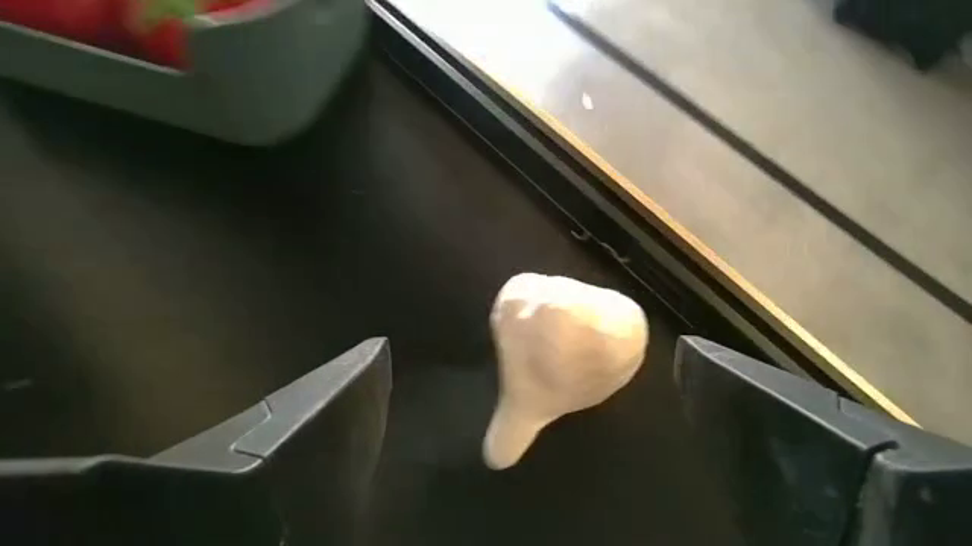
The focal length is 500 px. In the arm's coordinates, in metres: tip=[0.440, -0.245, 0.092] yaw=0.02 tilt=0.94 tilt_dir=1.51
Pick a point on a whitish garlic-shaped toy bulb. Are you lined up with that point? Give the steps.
Whitish garlic-shaped toy bulb: at (561, 360)
Going straight down, the gripper lands at: (499, 446)
Offset right in the image ≈ 0.016 m
Offset up in the image ≈ 0.021 m
Image right, in the arm's axes = (cos(yaw), sin(yaw)) = (cos(0.02), sin(0.02)) = (1.000, 0.020)
Image up, in the arm's axes = (-sin(yaw), cos(yaw)) = (-0.020, 1.000)
Move = offset right × image right + offset up × image up = 0.016 × (1.000, 0.020) + 0.021 × (-0.020, 1.000) = (0.016, 0.021) m
Target = tip + move = (0.440, -0.245) + (0.016, 0.021) = (0.456, -0.224) m
Distance to move = √(0.016² + 0.021²) = 0.026 m
Lined up (within 0.02 m)? 0.026 ≥ 0.02, so no
